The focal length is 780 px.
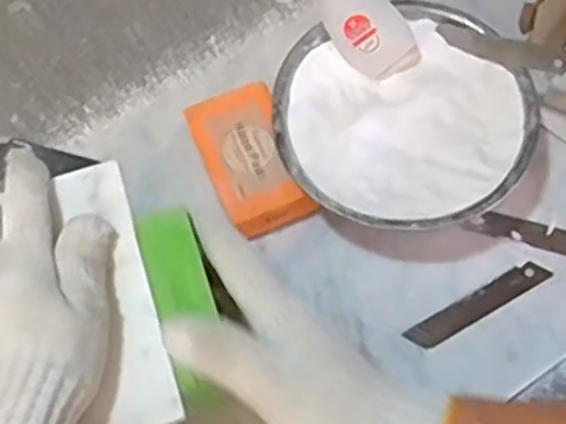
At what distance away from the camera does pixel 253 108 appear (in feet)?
1.701

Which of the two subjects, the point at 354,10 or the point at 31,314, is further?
the point at 354,10

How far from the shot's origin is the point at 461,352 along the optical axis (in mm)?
474

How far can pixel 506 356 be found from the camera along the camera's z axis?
46.9 centimetres

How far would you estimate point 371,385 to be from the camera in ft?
1.188

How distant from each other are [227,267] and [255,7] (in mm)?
272

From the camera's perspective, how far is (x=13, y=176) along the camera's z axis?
0.424 meters

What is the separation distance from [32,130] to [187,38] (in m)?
0.133

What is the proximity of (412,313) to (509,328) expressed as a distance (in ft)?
0.196

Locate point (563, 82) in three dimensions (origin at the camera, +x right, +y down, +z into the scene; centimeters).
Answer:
(19.0, -8.8, 52.2)

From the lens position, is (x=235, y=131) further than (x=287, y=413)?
Yes

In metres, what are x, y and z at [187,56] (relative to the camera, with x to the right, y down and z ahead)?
(-0.071, -0.117, 0.587)

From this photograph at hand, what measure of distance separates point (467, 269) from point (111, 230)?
22.6 cm

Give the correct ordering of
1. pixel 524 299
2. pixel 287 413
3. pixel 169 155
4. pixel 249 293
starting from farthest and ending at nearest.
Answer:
pixel 169 155
pixel 524 299
pixel 249 293
pixel 287 413

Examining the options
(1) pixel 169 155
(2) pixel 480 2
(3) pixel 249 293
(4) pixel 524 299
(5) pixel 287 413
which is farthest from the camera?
(2) pixel 480 2

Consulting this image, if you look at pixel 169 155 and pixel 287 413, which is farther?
pixel 169 155

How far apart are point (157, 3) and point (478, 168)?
0.289 metres

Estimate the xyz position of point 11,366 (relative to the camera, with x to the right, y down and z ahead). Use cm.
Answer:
(-12.0, 6.9, 35.1)

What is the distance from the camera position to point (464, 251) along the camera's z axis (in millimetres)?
503

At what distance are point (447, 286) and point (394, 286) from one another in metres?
0.034

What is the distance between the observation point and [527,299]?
0.486 meters

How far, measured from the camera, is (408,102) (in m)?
0.508

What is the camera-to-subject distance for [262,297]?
39.3cm
